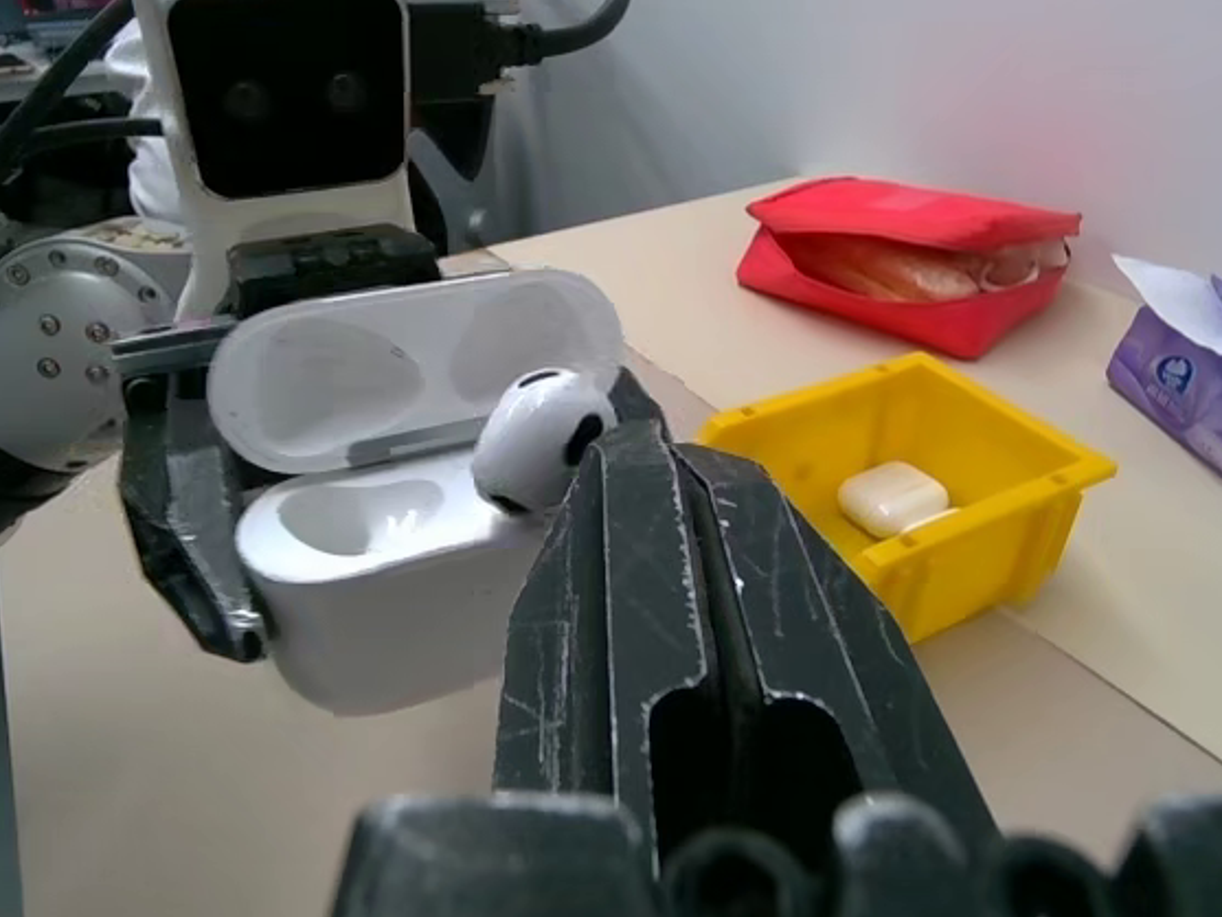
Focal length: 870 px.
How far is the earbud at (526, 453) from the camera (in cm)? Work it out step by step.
Actual size ≈ 1.9 cm
Opposite edges: (493, 501), (582, 376)
Size in the image = sqrt((582 - 493)^2 + (501 - 376)^2) = 153 px
Depth = focal length * actual size / size in the image = 870 * 1.9 / 153 = 10.8 cm
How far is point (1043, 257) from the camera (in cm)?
63.0
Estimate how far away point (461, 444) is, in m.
0.129
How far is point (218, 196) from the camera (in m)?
0.156
